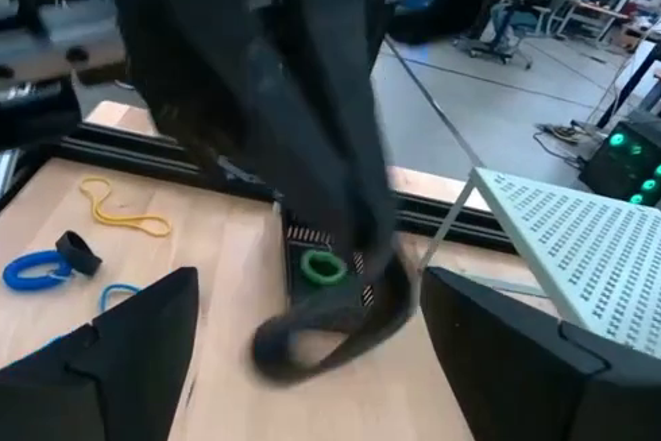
To keep clear of the blue loop clip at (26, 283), which way should the gripper head, right or left, from the camera's view?
a: left
b: right
Answer: b
Coming at the blue loop clip from the side opposite the gripper: is that from the right or left in the image?
a: right
b: left
Answer: b
